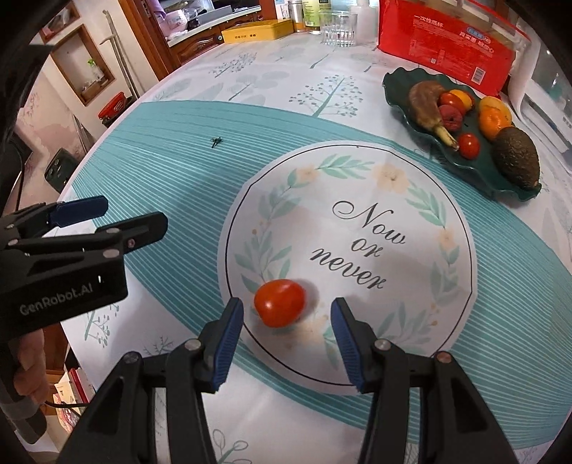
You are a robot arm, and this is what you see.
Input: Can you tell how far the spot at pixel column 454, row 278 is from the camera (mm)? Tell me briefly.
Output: Roughly 124 mm from the viewpoint.
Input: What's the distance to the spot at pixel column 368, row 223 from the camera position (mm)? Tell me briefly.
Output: Approximately 148 mm.
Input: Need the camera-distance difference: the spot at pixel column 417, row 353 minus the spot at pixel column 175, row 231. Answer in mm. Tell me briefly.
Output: Roughly -57 mm.
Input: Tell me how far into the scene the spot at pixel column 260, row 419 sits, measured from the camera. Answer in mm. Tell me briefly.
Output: 107 mm from the camera.
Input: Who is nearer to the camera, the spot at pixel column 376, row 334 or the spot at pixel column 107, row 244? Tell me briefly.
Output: Looks like the spot at pixel column 107, row 244.
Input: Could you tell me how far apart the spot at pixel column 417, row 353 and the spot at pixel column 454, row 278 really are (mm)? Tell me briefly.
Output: Estimated: 61 mm.
